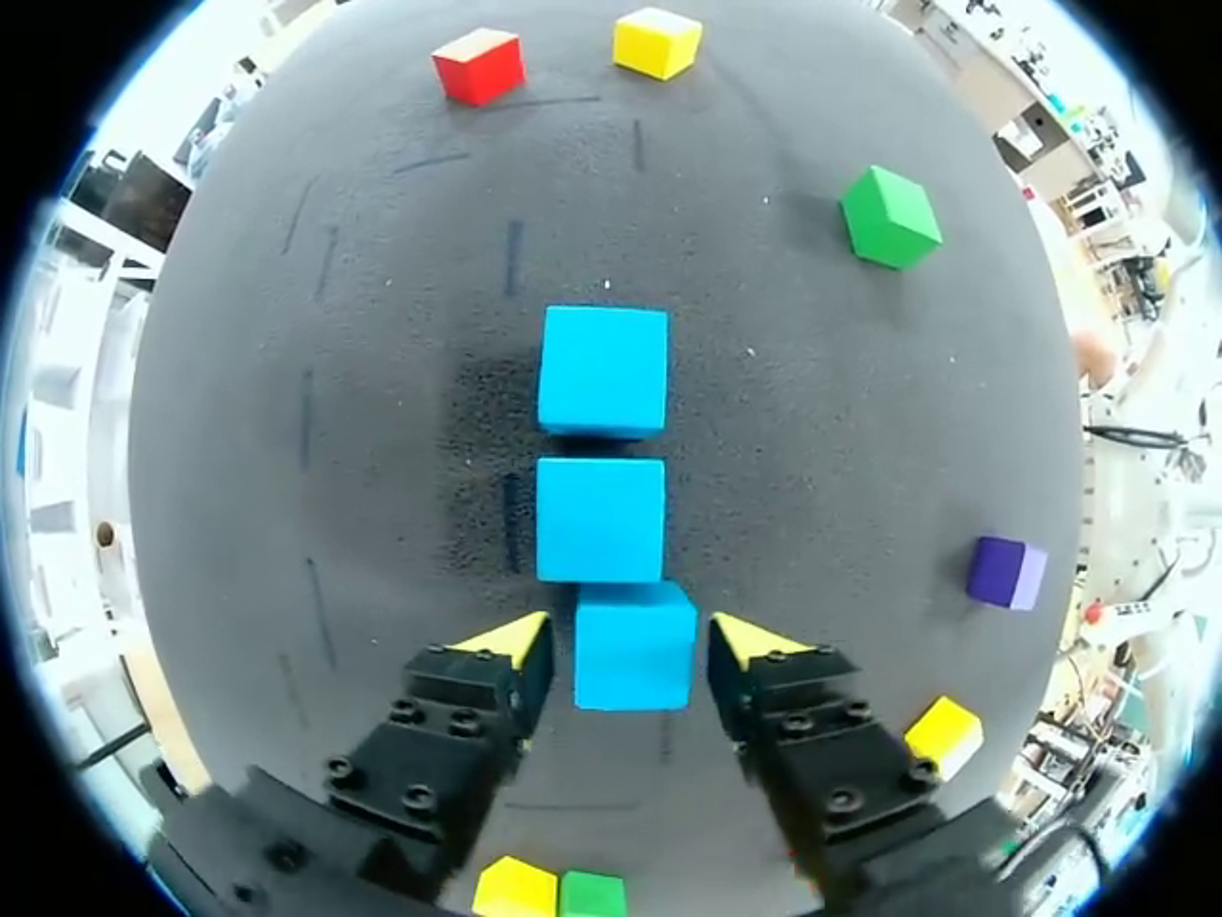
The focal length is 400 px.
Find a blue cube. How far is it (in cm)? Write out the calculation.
Position in the image: (604, 354)
Opposite edges: (542, 368), (666, 375)
Span in the image = sqrt((666 - 542)**2 + (375 - 368)**2) = 124 px
True span ~ 3.0 cm
Distance from the camera = focal length * true span / span in the image = 400 * 3.0 / 124 = 9.7 cm
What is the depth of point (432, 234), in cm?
11.9
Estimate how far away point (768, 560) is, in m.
0.13
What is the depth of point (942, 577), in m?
0.13
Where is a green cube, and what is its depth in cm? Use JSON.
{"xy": [888, 211], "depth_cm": 10.2}
